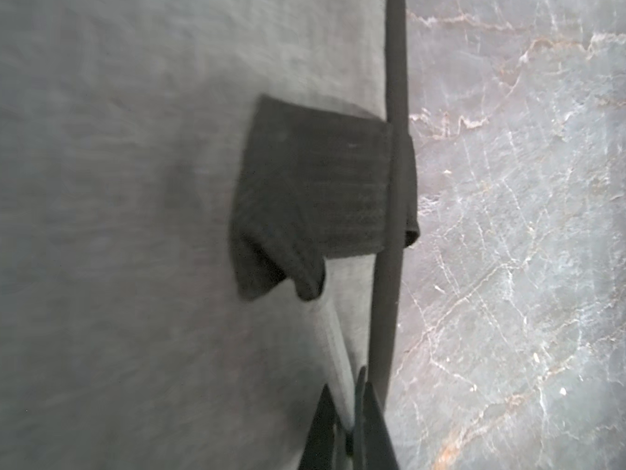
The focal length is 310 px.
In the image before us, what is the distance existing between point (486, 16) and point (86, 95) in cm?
15.0

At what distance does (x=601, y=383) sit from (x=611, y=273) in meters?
0.060

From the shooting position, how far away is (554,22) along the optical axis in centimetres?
13.8

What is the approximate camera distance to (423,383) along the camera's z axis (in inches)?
5.19

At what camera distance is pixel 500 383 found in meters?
0.144

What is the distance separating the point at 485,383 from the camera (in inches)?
5.56

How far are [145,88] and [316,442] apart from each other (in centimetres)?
8.6

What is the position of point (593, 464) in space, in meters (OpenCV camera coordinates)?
(0.164, 0.126, 0.167)

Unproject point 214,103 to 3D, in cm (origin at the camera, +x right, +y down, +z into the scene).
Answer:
(-2.4, -3.1, 8.0)

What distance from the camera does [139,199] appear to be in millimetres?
80

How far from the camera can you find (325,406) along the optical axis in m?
0.082

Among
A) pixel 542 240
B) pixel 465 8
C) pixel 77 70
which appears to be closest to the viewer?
pixel 77 70

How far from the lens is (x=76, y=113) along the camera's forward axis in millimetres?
75

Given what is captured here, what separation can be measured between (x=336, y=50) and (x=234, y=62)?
0.101 feet

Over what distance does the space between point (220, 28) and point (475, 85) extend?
4.23 inches

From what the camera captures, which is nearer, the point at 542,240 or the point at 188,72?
the point at 188,72

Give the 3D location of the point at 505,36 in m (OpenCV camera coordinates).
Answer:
(0.088, -0.085, 0.131)

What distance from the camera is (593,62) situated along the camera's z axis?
5.78 inches

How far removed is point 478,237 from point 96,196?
13.8 cm

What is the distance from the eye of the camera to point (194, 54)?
0.078m

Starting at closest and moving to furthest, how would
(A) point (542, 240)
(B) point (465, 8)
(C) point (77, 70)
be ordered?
(C) point (77, 70), (B) point (465, 8), (A) point (542, 240)

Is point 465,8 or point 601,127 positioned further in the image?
point 601,127
